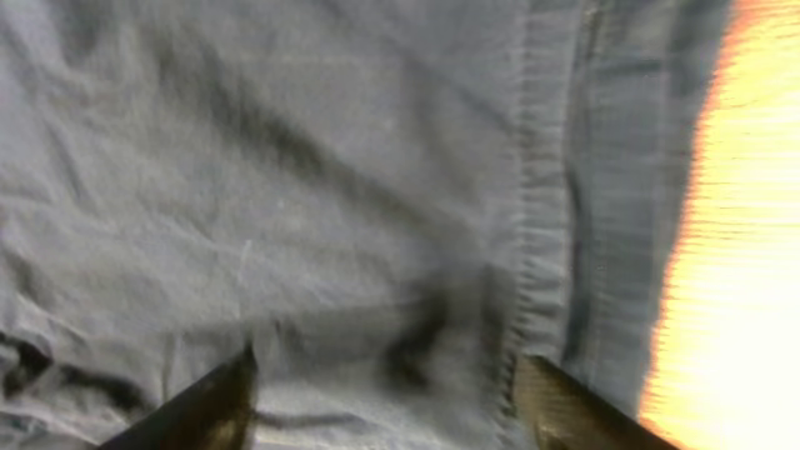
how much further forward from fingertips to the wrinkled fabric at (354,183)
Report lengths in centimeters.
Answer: Approx. 4.8 cm.
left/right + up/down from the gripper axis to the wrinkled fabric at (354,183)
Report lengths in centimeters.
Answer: Go 1.3 cm left and 3.0 cm up.
